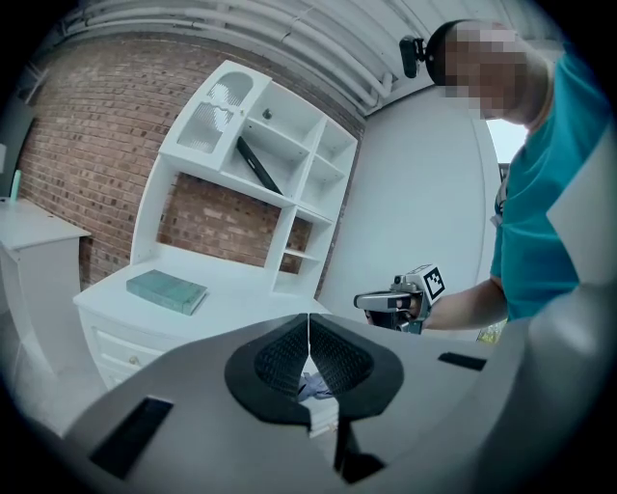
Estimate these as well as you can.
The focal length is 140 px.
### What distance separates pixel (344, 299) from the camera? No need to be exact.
Approximately 109 cm.

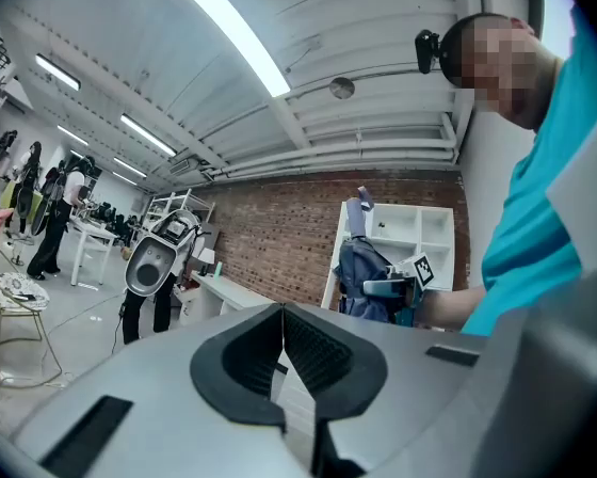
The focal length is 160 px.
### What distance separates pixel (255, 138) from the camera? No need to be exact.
Approximately 209 cm.

